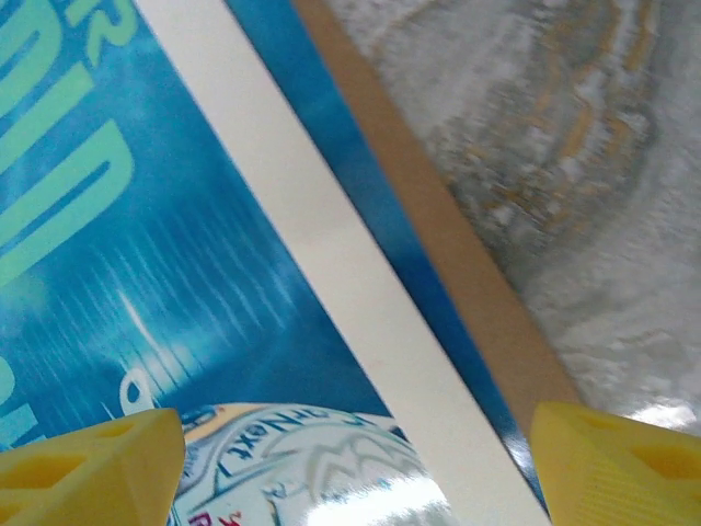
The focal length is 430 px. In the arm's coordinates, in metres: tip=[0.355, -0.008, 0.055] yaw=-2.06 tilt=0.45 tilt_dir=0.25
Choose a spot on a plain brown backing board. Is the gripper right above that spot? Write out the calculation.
Plain brown backing board: pixel (529, 375)
Spot straight below the gripper: (395, 365)
Error right in the image ≈ 0.038 m
Error up in the image ≈ 0.000 m
Image right, in the arm's axes = (cos(yaw), sin(yaw)) = (cos(-2.06), sin(-2.06)) = (-0.470, -0.883)
Image up, in the arm's axes = (-sin(yaw), cos(yaw)) = (0.883, -0.470)
Move = error right * image right + error up * image up = 0.038 * (-0.470, -0.883) + 0.000 * (0.883, -0.470) = (-0.018, -0.034) m
New position = tip + move = (0.355, -0.008) + (-0.018, -0.034) = (0.337, -0.042) m
Distance to move = sqrt((-0.018)^2 + (-0.034)^2) = 0.038 m
Lined up (within 0.02 m)? 0.038 >= 0.02, so no
